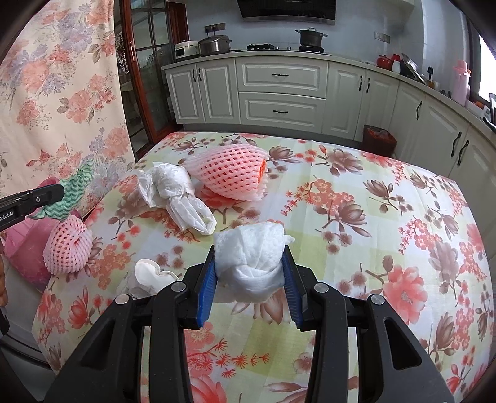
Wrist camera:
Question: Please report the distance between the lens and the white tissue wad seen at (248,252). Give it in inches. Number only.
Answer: 4.1

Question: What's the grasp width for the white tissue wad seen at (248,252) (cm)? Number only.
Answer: 3.8

